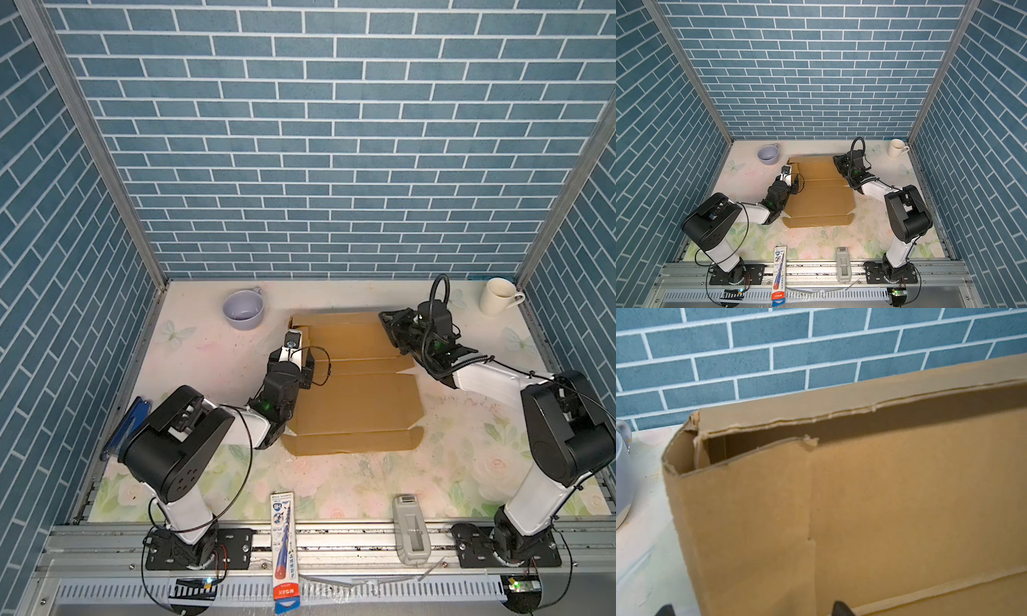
What's the length of the vector from the spot at (993, 335) to the spot at (678, 338)?
(A) 56.0 cm
(B) 33.9 cm
A

The spot at (678, 338) — depth?
(A) 34.5 cm
(B) 66.1 cm
A

In this picture, how far from the camera is the spot at (735, 380)?
(A) 41.8 cm
(B) 24.4 cm
A

